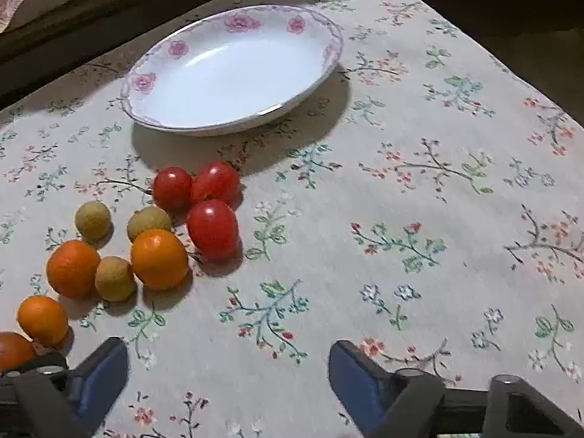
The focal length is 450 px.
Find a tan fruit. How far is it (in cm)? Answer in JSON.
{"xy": [113, 277], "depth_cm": 25.2}
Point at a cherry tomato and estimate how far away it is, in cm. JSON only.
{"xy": [213, 225], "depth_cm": 25.0}
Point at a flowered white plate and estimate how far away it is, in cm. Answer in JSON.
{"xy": [233, 70], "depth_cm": 37.1}
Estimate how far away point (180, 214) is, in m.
0.293
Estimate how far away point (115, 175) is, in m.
0.338
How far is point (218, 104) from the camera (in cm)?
34.9
